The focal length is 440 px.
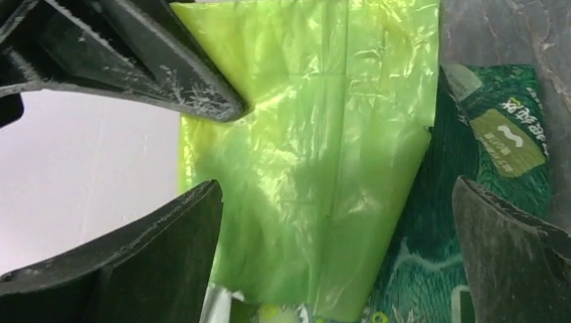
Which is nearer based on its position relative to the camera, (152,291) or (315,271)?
(152,291)

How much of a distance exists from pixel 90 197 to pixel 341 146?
1.920ft

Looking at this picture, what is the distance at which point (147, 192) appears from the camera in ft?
2.27

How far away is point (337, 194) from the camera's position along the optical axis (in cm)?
16.6

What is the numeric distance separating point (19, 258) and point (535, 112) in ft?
2.10

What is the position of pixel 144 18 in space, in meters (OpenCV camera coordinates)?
(-0.053, -0.054, 0.169)

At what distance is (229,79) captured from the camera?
183 mm

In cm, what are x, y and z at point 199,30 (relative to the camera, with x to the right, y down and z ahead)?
(-3.4, -5.3, 17.9)

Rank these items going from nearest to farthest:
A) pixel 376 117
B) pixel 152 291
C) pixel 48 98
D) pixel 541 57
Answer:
pixel 152 291 < pixel 376 117 < pixel 541 57 < pixel 48 98

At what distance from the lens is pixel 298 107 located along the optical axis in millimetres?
172

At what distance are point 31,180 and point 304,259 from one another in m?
0.59

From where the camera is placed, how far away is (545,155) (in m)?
0.21

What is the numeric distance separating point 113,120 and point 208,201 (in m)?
0.63

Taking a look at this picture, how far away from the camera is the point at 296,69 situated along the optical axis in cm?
17.2

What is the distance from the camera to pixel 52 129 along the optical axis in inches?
26.58

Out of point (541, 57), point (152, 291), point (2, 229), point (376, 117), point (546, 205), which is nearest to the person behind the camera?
point (152, 291)

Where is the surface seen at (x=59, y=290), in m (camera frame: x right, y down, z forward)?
(-0.032, 0.018, 0.068)

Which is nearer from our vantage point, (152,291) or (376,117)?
(152,291)

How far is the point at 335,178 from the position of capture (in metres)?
0.17

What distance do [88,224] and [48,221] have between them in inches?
1.91

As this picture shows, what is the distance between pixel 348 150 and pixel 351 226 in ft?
0.10

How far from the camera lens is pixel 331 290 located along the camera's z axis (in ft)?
0.55

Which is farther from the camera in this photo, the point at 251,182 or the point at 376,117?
the point at 251,182
